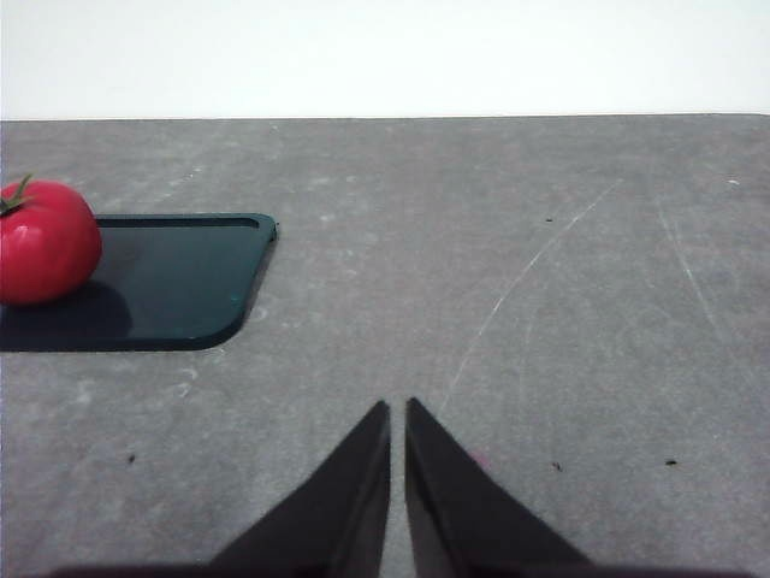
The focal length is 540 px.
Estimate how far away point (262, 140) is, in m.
0.618
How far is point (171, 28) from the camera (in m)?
0.630
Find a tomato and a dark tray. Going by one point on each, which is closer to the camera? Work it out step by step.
Tomato: pixel (49, 231), depth ~ 32.0 cm
Dark tray: pixel (172, 279), depth ~ 37.1 cm
Depths: 32.0 < 37.1
Answer: tomato
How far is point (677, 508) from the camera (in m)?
0.229
